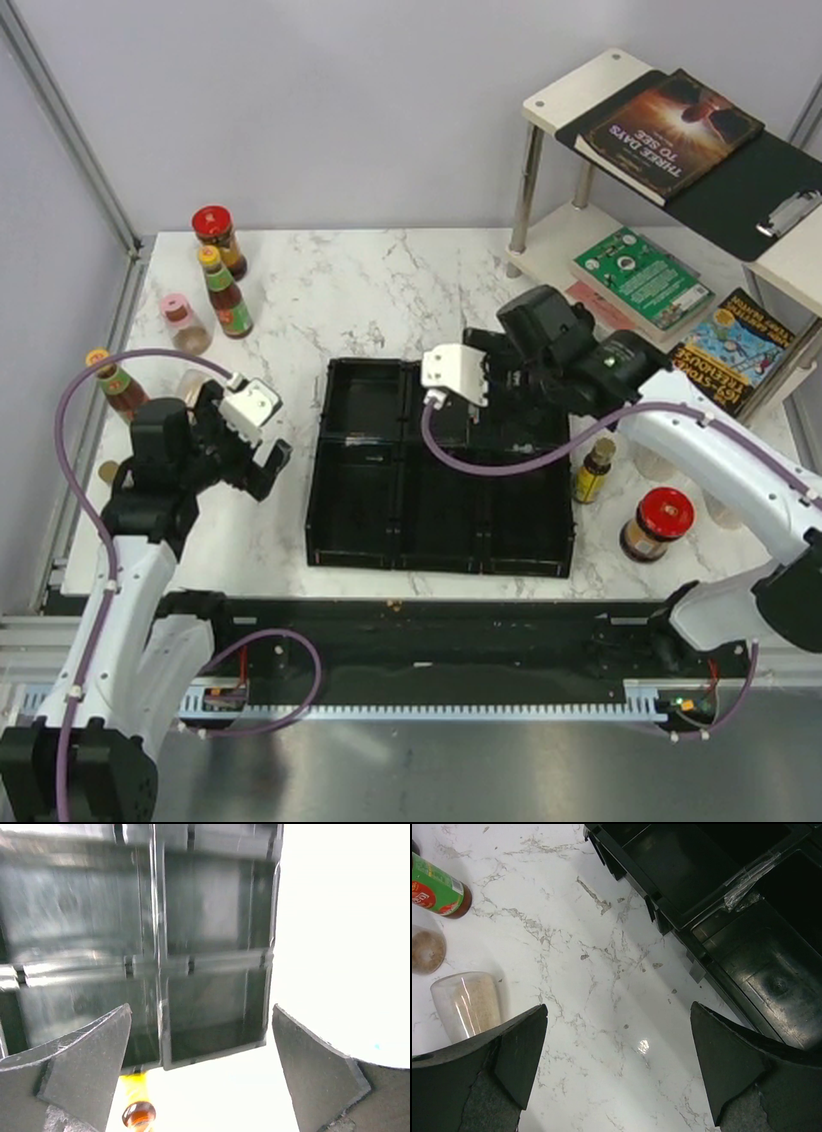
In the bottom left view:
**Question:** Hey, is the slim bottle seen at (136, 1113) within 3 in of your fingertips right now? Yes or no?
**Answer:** no

